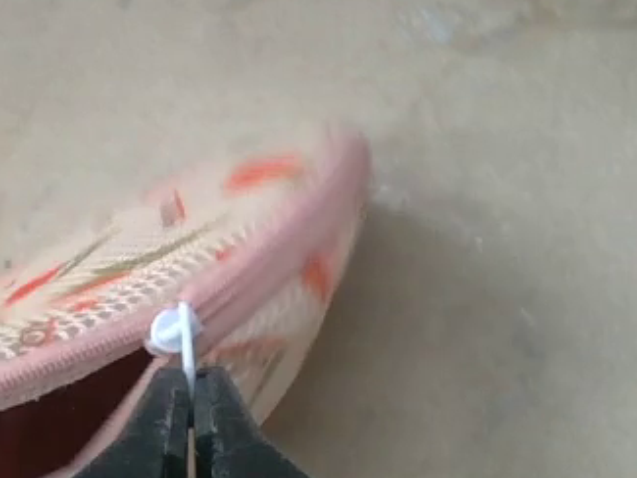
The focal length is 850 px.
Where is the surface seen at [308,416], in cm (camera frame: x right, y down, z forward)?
(-0.4, 5.5, 26.2)

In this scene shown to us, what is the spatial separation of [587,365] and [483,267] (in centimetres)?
4.1

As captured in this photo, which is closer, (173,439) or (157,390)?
(173,439)

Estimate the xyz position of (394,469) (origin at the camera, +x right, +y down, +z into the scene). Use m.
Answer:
(0.021, 0.066, 0.246)

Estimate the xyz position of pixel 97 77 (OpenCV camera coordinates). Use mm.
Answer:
(-94, -68, 355)

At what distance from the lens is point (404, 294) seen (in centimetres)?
26.5

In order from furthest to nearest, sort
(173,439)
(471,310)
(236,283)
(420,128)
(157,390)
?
(420,128)
(471,310)
(236,283)
(157,390)
(173,439)

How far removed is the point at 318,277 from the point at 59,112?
21.9 cm

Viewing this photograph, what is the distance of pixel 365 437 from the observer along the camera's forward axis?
253 mm

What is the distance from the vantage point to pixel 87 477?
90mm

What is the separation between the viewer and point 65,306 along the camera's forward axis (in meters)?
0.15

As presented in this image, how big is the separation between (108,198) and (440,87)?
0.13m

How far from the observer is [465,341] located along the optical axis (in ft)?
0.82

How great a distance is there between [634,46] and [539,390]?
10.5 cm

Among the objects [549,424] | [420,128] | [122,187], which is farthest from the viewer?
[122,187]

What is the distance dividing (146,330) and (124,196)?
0.19 m

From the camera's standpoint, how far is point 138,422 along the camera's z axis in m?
0.11

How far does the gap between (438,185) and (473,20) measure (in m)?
0.06

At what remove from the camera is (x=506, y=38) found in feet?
0.93

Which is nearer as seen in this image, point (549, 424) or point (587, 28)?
point (549, 424)

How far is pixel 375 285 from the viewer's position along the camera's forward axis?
269 mm

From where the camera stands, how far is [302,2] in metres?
0.32

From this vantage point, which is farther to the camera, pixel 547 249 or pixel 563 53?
pixel 563 53
